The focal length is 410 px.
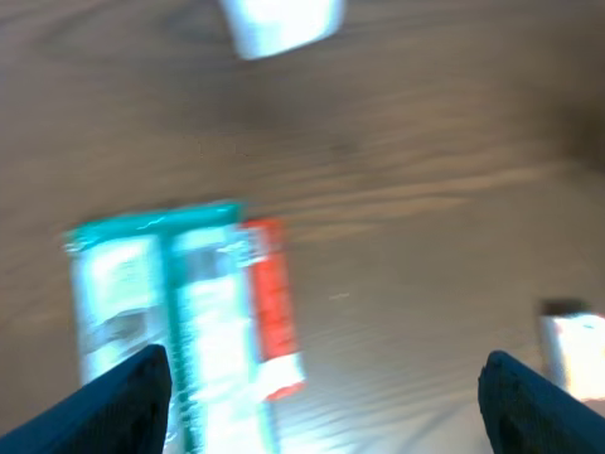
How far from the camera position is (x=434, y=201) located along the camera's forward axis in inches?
15.65

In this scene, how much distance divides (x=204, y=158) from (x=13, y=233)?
173mm

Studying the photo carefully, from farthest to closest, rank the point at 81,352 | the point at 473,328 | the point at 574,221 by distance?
the point at 574,221 > the point at 473,328 > the point at 81,352

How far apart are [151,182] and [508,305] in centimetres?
35.7

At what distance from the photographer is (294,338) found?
1.200ft

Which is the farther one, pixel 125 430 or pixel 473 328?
pixel 473 328

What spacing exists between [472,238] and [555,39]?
259 mm

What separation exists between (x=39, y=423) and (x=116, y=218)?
1.102ft

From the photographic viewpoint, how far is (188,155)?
0.390 meters

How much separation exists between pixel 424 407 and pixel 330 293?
134 millimetres

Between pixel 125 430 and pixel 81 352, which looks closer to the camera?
pixel 125 430

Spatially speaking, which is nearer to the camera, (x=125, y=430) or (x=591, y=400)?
(x=125, y=430)

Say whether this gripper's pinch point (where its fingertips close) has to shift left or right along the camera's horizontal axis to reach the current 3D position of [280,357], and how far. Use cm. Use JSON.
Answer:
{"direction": "left", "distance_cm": 2.5}

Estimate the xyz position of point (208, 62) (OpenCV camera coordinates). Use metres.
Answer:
(-0.091, -0.161, 0.407)

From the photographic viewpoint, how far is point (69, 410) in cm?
6.7

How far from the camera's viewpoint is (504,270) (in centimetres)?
39.0

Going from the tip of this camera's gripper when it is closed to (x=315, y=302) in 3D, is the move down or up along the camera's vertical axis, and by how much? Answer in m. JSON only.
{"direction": "down", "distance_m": 0.034}

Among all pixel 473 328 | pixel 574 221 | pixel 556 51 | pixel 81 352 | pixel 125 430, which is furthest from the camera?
pixel 556 51

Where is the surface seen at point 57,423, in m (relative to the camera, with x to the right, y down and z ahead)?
(-0.036, 0.029, 0.063)

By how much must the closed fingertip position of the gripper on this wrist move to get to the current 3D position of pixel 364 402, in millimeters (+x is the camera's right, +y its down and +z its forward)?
(50, 123, 265)

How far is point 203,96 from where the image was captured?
0.401 m

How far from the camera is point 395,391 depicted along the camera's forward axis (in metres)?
0.363

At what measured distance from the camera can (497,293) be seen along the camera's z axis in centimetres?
38.5

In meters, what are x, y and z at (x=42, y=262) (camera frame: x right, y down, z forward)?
(-0.221, 0.031, 0.364)

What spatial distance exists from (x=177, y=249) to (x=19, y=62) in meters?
0.233

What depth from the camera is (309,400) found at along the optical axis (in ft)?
1.173

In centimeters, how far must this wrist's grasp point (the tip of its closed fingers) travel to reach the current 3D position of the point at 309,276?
28.2
